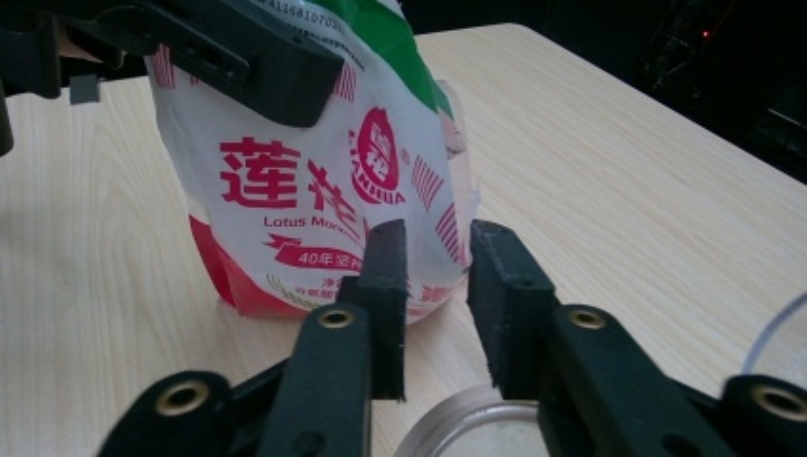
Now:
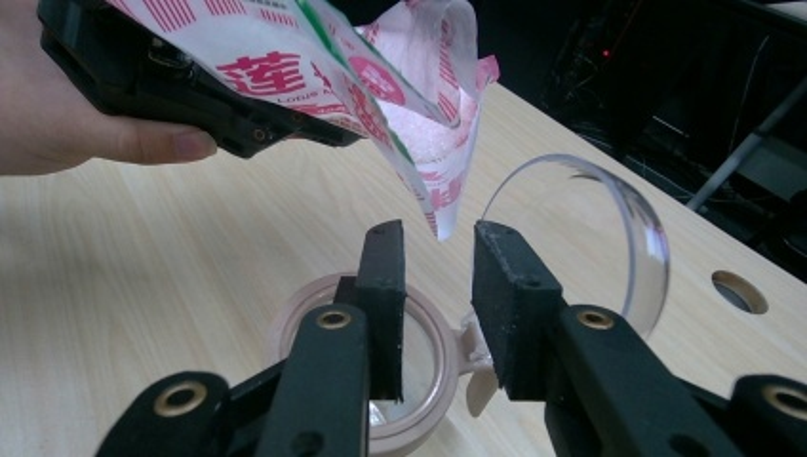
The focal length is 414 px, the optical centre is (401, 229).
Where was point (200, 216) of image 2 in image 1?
hidden
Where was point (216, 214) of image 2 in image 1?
hidden
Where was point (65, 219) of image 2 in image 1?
[113, 249]
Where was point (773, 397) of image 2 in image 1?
on the gripper
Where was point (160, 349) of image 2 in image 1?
hidden
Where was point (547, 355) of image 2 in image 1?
on the gripper
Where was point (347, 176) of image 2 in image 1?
hidden
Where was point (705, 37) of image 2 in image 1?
out of view
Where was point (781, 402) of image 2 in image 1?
on the gripper
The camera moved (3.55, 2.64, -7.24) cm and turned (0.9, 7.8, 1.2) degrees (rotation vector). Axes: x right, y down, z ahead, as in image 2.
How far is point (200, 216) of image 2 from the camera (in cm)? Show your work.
Same point in image 1: hidden, so can't triangulate
Estimated depth ≈ 32.2 cm
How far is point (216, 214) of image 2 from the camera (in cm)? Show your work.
Same point in image 1: hidden, so can't triangulate
Estimated depth ≈ 32.6 cm
